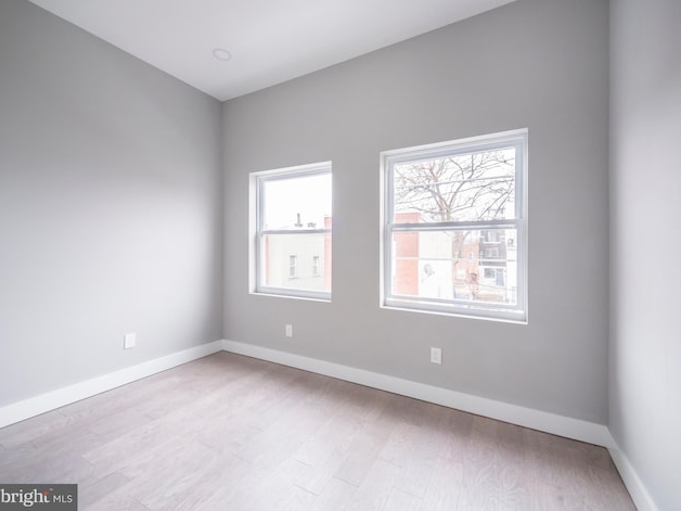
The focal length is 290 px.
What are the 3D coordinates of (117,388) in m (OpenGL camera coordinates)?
(-1.92, -1.15, -2.52)

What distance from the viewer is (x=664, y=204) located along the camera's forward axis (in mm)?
1223

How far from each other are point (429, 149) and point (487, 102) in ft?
1.64

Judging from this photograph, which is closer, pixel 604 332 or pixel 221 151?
pixel 604 332

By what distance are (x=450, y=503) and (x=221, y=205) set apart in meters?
3.40

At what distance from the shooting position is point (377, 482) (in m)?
1.52

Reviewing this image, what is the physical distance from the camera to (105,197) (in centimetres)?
251

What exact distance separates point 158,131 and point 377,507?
345cm

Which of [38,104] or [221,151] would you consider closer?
[38,104]

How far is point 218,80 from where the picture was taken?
121 inches

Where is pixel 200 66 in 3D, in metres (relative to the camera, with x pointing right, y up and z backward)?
(-1.36, 1.83, -2.84)

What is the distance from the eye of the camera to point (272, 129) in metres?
3.13

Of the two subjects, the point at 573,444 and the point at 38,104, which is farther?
the point at 38,104

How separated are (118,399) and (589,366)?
3.40 m

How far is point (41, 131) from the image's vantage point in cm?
215

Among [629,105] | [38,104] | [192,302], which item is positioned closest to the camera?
[629,105]

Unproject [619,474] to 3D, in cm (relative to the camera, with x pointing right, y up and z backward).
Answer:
(149, -117, -155)

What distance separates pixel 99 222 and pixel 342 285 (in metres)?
2.13

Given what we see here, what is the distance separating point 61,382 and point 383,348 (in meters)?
2.52

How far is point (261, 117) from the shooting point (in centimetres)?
321

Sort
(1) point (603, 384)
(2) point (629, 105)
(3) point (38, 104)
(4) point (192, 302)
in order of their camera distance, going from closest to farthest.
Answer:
(2) point (629, 105), (1) point (603, 384), (3) point (38, 104), (4) point (192, 302)

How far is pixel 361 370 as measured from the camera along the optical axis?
8.59 ft

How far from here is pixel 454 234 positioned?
92.0 inches
